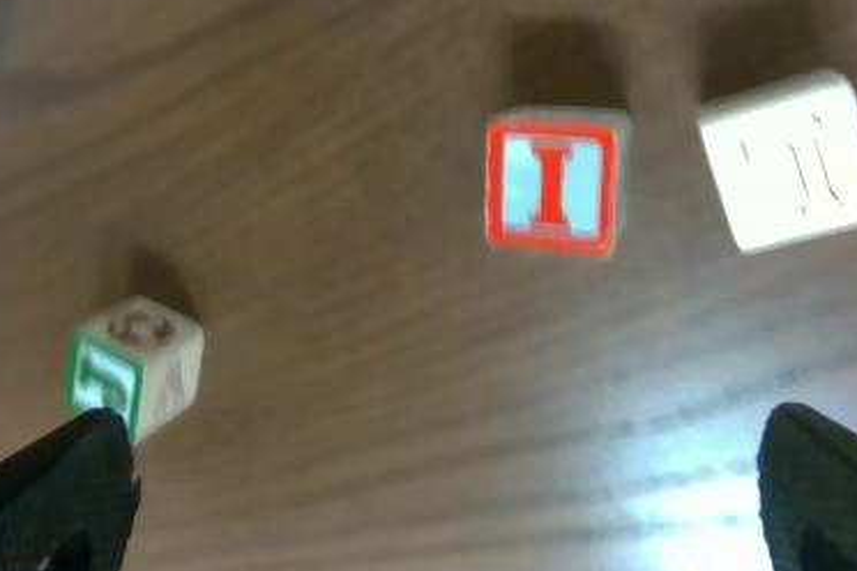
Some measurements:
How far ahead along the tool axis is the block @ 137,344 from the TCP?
Roughly 0.122 m

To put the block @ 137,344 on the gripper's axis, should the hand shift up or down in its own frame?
Down

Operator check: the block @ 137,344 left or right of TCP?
Left

